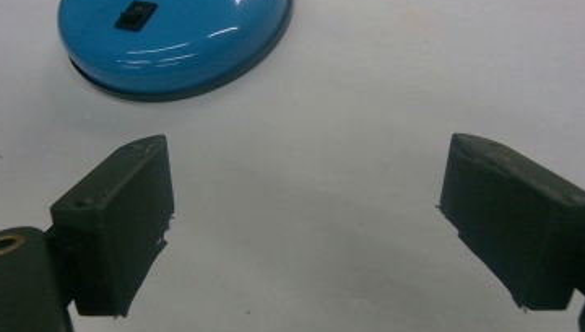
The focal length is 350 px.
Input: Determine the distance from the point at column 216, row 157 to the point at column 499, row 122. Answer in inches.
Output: Looks like 5.3 inches.
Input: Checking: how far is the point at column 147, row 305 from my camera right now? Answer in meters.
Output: Estimated at 0.140 meters.
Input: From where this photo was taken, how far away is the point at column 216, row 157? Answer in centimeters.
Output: Roughly 16.9 centimeters.
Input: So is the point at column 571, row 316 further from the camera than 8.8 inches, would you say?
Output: No.
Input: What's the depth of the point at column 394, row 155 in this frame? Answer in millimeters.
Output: 162 millimeters or so.
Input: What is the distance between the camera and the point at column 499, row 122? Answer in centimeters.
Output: Somewhere near 16.6 centimeters.
